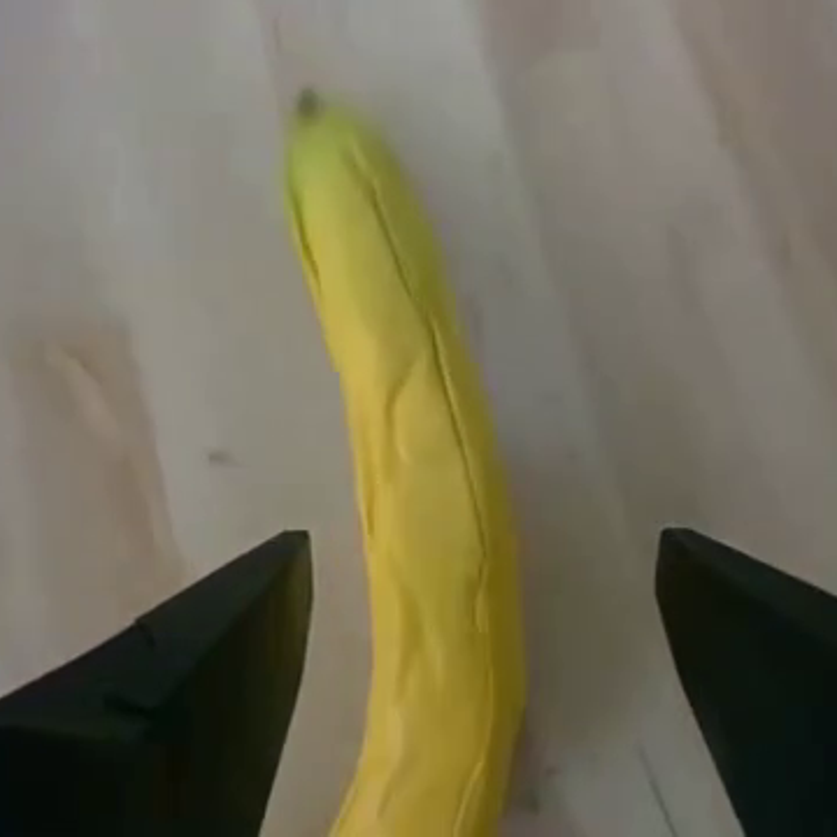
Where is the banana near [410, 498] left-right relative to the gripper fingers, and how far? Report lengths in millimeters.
12 mm left
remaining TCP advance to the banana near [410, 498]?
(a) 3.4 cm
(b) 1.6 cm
b
